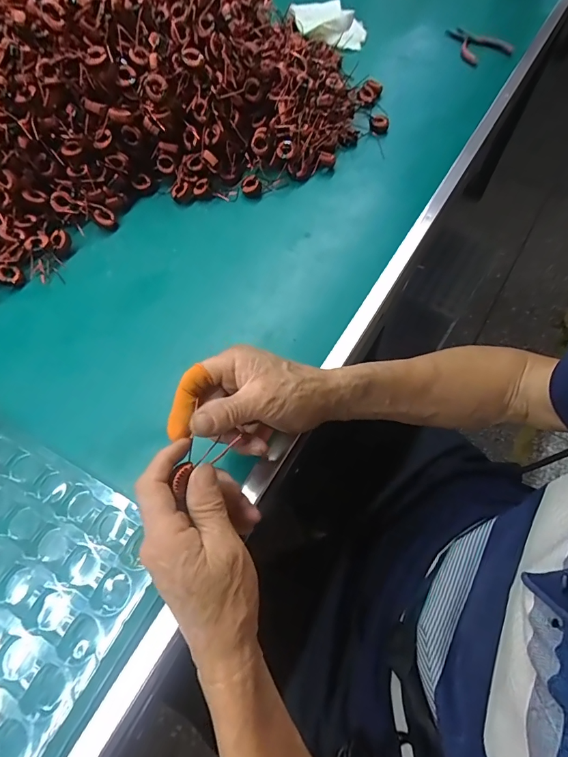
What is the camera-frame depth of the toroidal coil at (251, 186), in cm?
53.2
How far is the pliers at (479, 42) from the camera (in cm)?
71.9
